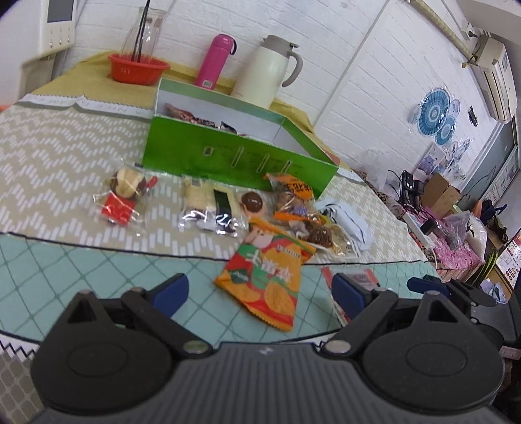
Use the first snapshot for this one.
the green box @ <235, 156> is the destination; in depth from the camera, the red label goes farther
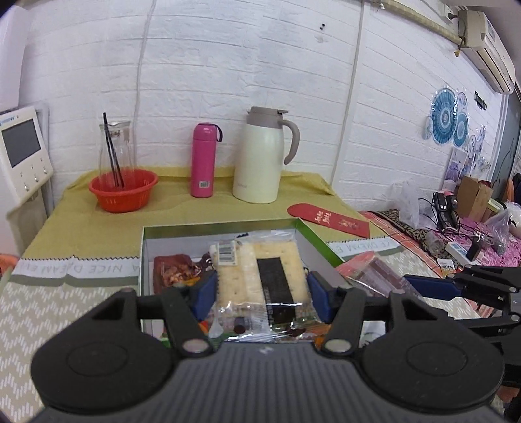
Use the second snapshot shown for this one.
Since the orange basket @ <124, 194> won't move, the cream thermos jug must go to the left in the image to meet it.
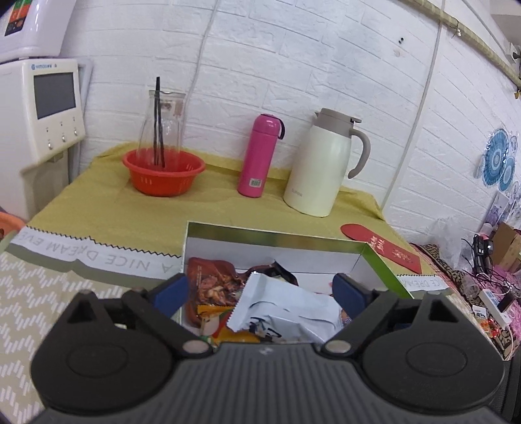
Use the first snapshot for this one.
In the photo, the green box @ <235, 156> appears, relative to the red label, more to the right.
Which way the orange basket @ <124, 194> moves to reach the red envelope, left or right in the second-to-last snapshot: right.
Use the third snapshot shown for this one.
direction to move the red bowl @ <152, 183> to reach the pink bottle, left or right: right
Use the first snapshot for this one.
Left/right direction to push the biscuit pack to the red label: left.
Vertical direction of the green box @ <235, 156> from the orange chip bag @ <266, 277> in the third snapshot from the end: up
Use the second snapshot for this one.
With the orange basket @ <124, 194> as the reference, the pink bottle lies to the right in the picture.
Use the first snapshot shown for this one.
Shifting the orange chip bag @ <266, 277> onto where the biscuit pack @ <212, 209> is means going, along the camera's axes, 5.3cm to the left, 5.9cm up and 3.2cm forward.
